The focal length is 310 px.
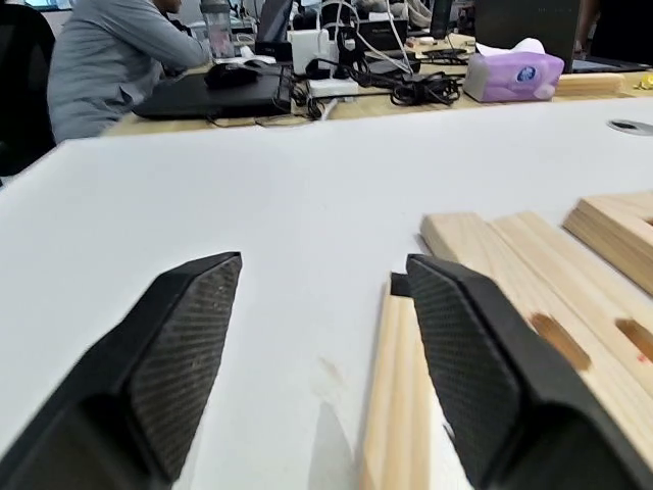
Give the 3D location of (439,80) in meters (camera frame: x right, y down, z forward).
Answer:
(0.208, -0.317, 0.568)

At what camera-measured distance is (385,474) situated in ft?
0.38

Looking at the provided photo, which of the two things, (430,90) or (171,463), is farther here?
(430,90)

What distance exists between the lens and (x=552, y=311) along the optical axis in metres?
0.15

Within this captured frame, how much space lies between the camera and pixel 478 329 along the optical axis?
60 mm

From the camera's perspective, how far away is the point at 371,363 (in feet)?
0.51

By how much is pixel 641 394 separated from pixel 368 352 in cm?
11.0

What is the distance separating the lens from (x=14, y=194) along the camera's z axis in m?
0.33

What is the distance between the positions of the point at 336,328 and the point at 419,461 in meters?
0.07

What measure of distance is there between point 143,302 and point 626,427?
6.39 inches

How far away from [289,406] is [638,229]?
9.30 inches

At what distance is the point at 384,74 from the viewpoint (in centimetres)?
69.0

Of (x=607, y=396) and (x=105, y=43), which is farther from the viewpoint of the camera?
(x=105, y=43)

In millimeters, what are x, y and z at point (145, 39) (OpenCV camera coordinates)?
(-530, -627, 903)

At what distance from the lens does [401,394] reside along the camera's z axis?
0.460 feet

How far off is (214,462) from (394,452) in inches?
2.82

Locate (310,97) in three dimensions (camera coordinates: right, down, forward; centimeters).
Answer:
(-2.8, -27.8, 55.3)

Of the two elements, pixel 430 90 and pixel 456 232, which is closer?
pixel 456 232

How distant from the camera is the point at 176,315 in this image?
0.06 metres

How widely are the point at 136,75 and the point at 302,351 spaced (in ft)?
3.75

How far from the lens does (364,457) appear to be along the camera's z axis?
120mm

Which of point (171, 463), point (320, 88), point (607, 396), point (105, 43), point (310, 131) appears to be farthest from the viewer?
point (105, 43)

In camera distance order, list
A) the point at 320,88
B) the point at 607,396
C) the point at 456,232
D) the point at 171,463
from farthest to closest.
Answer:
the point at 320,88, the point at 456,232, the point at 607,396, the point at 171,463
